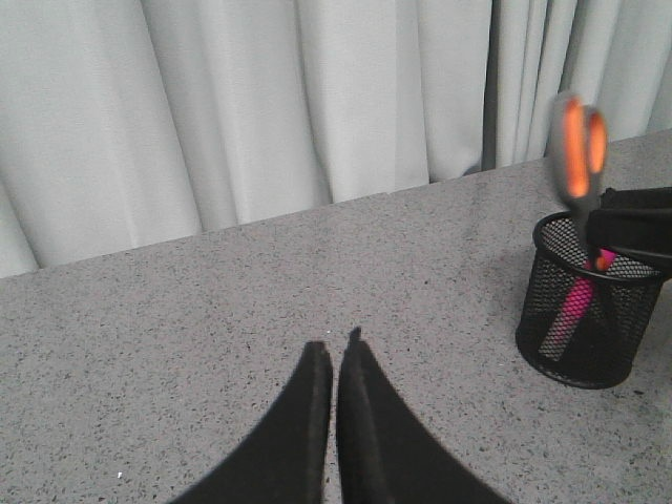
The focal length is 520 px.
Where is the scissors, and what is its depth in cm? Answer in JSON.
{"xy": [578, 147], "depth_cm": 30.5}
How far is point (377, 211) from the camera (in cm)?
58.9
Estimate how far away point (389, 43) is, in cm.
52.5
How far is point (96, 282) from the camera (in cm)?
48.5
